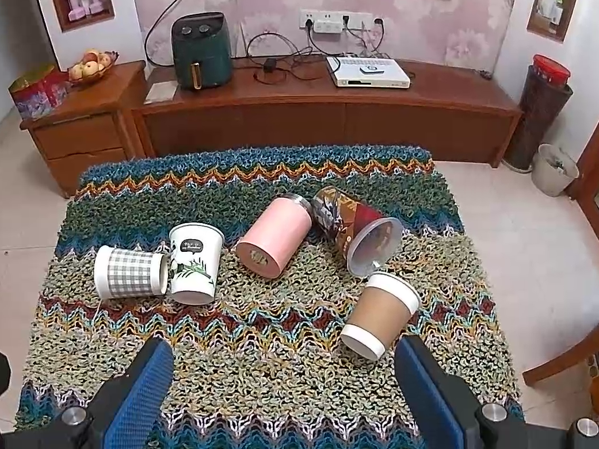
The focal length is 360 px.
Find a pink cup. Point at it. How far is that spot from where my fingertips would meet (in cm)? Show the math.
Where the fingertips would meet: pixel (288, 344), depth ≈ 12.9 cm
Pink cup: pixel (274, 241), depth ≈ 43.0 cm
Ahead = object depth - fingertip depth = 43.0 - 12.9 = 30.1 cm
Right of the fingertips ≈ -1.4 cm
Down from the fingertips ≈ -4.3 cm
Distance = sqrt(ahead^2 + right^2 + down^2) = sqrt(30.1^2 + (-1.4)^2 + (-4.3)^2) = 30.4 cm
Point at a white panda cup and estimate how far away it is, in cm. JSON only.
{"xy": [195, 264], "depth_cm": 41.1}
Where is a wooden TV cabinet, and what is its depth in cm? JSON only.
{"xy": [326, 118], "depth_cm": 136.6}
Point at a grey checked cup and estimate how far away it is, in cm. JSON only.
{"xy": [130, 273], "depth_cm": 40.6}
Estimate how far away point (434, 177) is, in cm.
58.0
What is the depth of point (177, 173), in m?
0.593
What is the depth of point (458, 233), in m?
0.510
